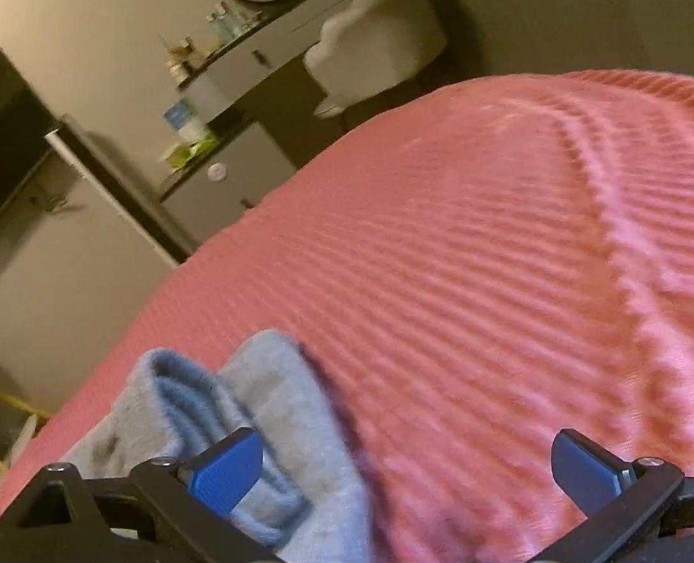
<question>Which has the larger depth value, the spot at <639, 217> or the spot at <188, 6>?</question>
<answer>the spot at <188, 6></answer>
<question>What's the distance from my viewpoint to the spot at <312, 336>?</question>
<answer>348 mm</answer>
<question>What's the range from the camera to the spot at <683, 22>?</question>
<answer>714 mm</answer>
<question>Looking at this photo, what's the depth of the spot at <517, 191>?</question>
<answer>310 mm</answer>
<question>Distance, the spot at <266, 395> to the spot at <639, 217>?</question>
<answer>251 mm</answer>
<question>Depth estimate for the spot at <266, 395>, please.</question>
<answer>305 mm</answer>
